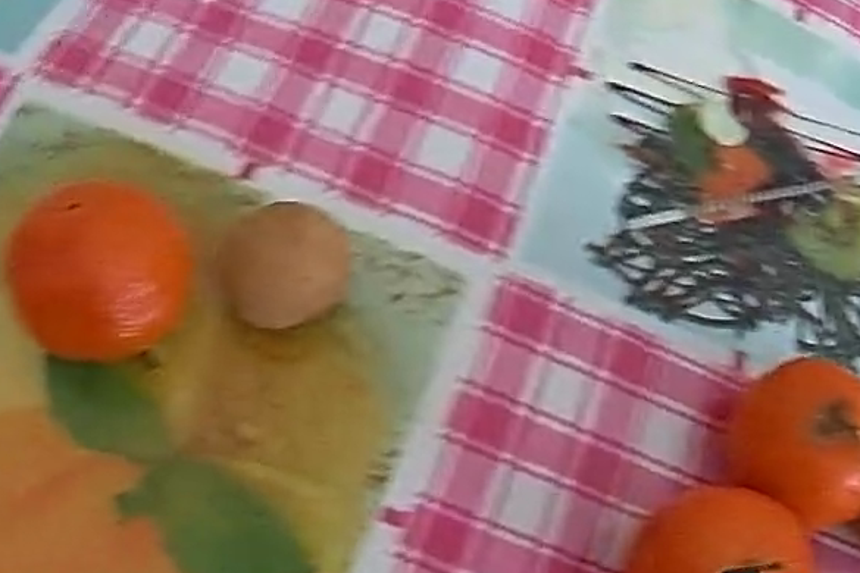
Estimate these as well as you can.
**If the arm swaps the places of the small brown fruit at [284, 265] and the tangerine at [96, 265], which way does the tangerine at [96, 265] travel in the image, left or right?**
right

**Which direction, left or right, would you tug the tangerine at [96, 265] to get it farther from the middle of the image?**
left

